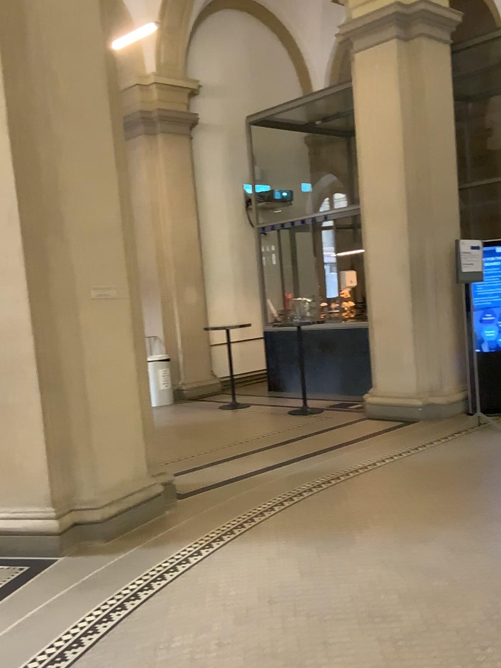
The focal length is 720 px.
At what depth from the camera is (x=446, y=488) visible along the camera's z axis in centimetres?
494

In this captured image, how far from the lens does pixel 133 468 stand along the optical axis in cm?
493

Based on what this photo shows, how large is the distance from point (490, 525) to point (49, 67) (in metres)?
3.84

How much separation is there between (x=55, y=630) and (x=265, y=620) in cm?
96

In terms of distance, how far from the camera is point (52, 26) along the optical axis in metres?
4.53

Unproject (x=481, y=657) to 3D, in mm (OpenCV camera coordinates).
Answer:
(886, 1243, 2735)

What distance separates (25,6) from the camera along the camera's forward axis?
441 cm

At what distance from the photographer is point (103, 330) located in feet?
15.4

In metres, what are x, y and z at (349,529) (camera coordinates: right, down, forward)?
(0.60, 1.18, 4.32)

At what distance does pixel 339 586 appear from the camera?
3500 millimetres

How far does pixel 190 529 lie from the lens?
178 inches

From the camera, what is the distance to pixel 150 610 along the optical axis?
11.1 feet

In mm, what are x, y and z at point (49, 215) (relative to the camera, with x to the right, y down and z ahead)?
(-1253, -735, 4492)

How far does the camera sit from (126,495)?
4.87 m

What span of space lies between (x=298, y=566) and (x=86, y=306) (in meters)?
2.08
